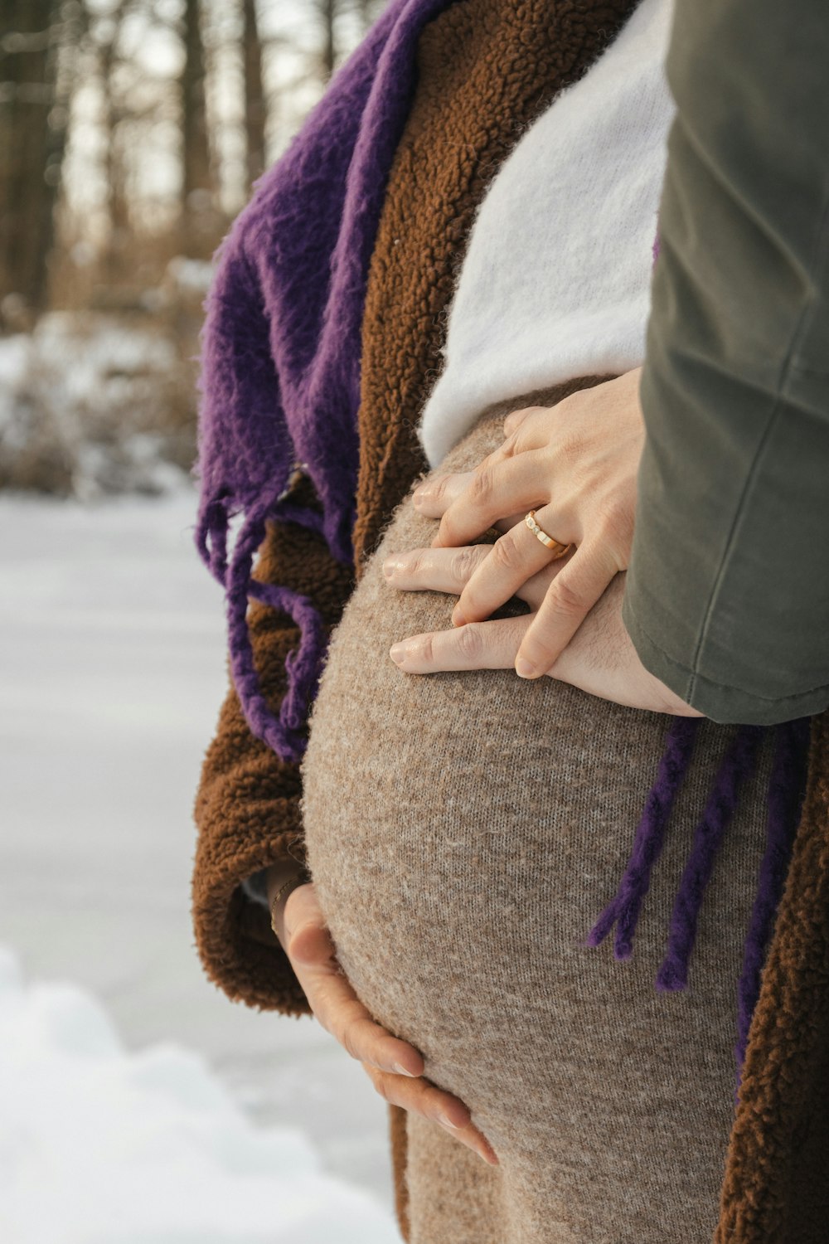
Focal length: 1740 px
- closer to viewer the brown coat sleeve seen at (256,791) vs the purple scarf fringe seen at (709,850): the purple scarf fringe
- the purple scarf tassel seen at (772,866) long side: 16.0 cm
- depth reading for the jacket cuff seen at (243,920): 103.1 cm
